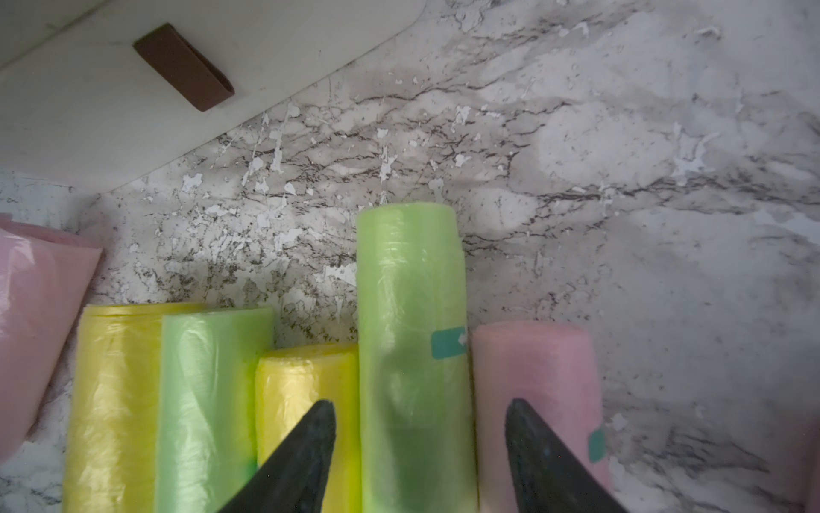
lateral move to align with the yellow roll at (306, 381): Left 4.6 centimetres.
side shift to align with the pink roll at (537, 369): Right 4.6 centimetres.
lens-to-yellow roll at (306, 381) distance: 12.2 centimetres.
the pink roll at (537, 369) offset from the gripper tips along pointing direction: 1.6 centimetres.
